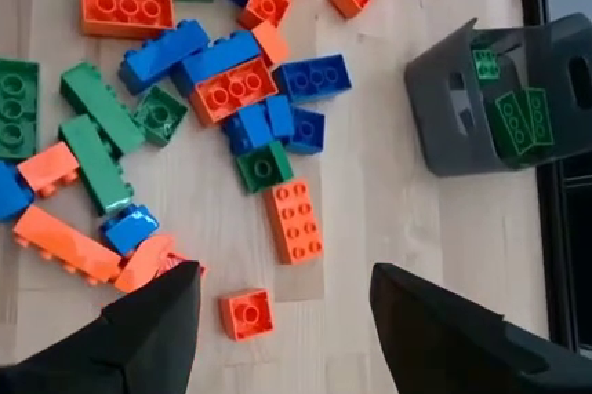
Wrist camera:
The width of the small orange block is 39 millimeters.
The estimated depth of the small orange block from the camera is 337 millimeters.
